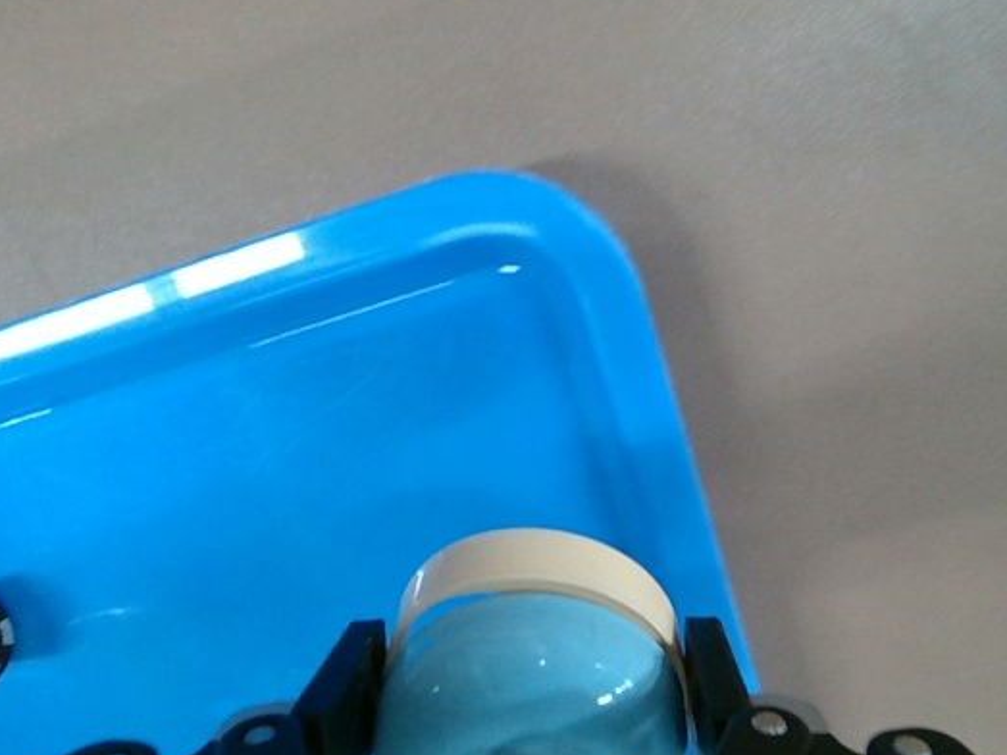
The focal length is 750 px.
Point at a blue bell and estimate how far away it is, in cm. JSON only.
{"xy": [532, 682], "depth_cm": 12.0}
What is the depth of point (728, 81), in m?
0.185
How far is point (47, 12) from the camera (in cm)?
19.1
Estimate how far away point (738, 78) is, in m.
0.185
